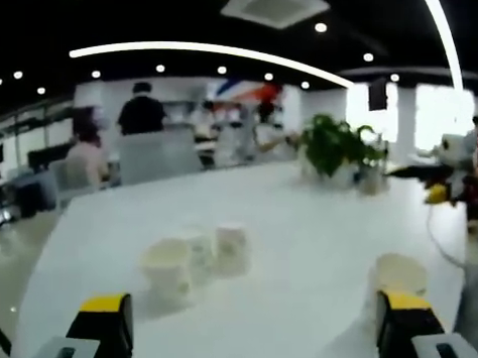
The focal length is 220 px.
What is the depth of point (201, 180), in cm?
102.0
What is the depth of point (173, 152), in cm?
111.4
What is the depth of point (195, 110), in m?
4.87
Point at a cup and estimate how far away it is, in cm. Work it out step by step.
Location: (232, 243)
Edges: (217, 250), (249, 250)
Size in pixels = 249 - 217 = 32 px
Physical size ≈ 5.2 cm
Distance = focal length * physical size / size in pixels = 220 * 5.2 / 32 = 35.8 cm
